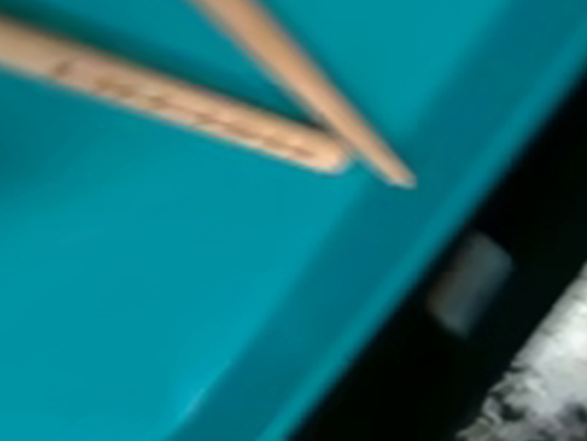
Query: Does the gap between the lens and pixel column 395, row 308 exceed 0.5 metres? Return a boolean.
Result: False
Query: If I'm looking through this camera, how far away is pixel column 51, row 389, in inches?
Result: 8 inches.
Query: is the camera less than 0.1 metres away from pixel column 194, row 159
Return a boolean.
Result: False
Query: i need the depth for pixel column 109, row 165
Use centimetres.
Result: 18 centimetres.
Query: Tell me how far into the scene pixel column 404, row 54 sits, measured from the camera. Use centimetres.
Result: 21 centimetres.
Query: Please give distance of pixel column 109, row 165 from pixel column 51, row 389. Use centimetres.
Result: 6 centimetres.
